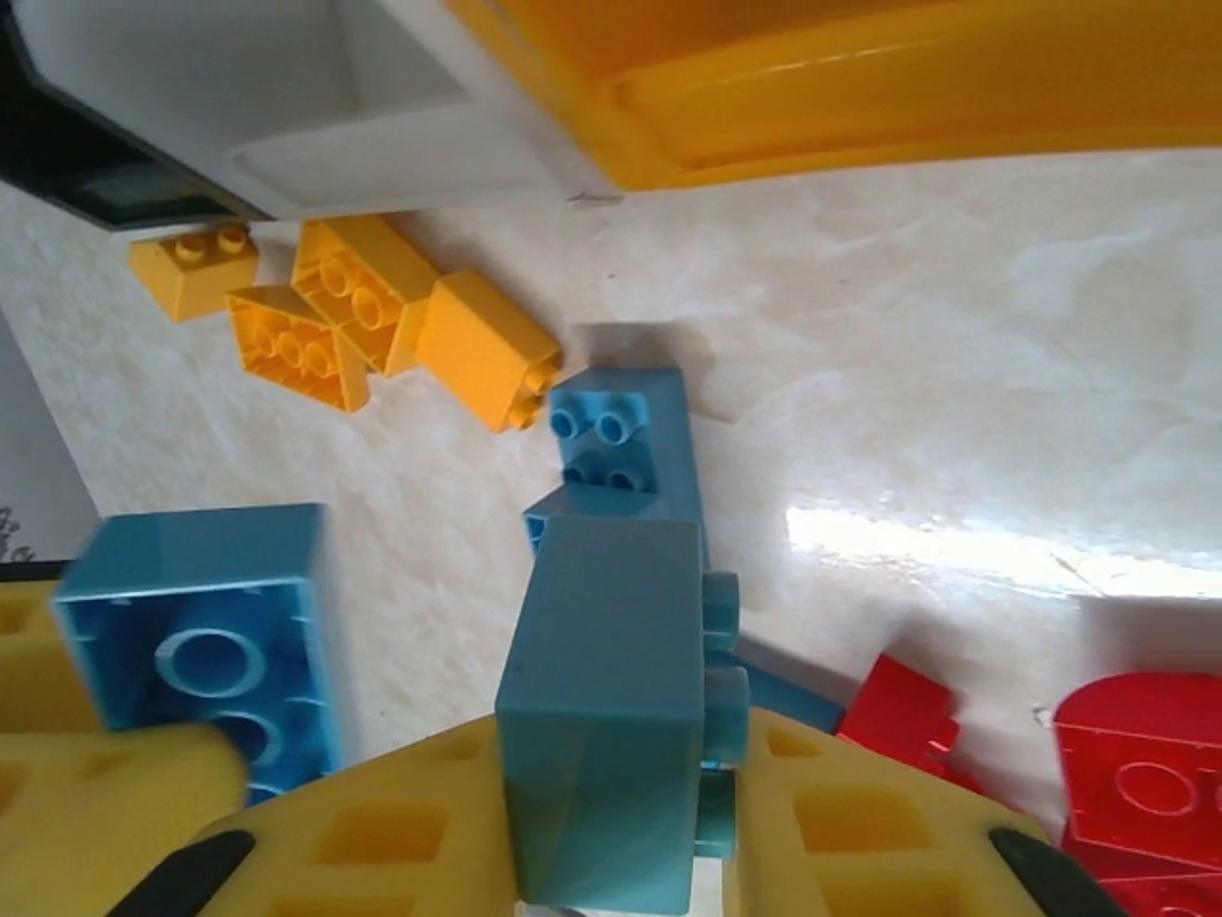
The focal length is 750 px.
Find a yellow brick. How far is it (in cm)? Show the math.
Position in the image: (188, 272)
Endpoints: (145, 284), (256, 264)
Size in the image = sqrt((256 - 145)^2 + (284 - 264)^2) = 113 px
Physical size ≈ 4.2 cm
Depth = focal length * physical size / size in the image = 750 * 4.2 / 113 = 27.9 cm
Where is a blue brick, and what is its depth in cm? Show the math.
Position in the image: (621, 425)
Endpoints: (566, 479), (694, 460)
Size in the image = sqrt((694 - 566)^2 + (479 - 460)^2) = 129 px
Physical size ≈ 3.5 cm
Depth = focal length * physical size / size in the image = 750 * 3.5 / 129 = 20.3 cm
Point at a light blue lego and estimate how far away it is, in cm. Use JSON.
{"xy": [613, 711], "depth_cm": 6.9}
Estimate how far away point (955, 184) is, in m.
0.14
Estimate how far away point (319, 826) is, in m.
0.07
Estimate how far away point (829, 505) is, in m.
0.19
